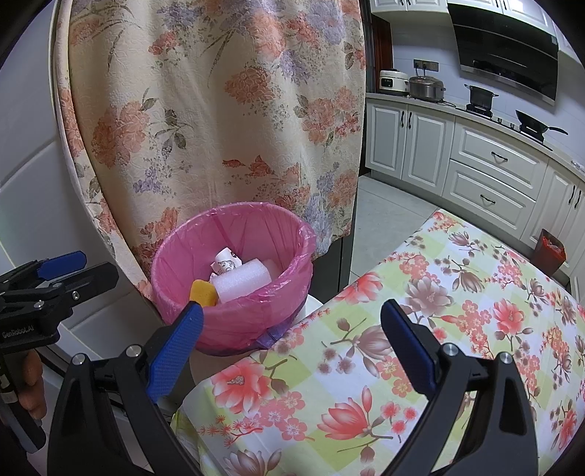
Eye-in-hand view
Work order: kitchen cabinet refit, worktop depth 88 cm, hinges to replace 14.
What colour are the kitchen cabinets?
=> White or pale grey
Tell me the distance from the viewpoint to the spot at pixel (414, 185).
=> 164.5 centimetres.
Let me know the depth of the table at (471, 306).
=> 25.9 centimetres.
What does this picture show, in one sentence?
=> It shows a kitchen area seen past black and blue gripper parts, with a flower-patterned table, a tub of small items and a floral curtain.
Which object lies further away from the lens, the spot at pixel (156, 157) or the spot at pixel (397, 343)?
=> The spot at pixel (156, 157).
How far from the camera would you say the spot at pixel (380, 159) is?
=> 179.1 centimetres.
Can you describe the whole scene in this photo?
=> A pink tub holding a few white and yellow items sits beside a table covered with a floral cloth, in front of a flowered curtain. Behind them is a kitchen with pale cabinets, a stove with cookware on it and a dark range hood. Black and blue gripper parts show at the left and bottom edges, along with some fingers of a hand.
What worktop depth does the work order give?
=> 88 cm
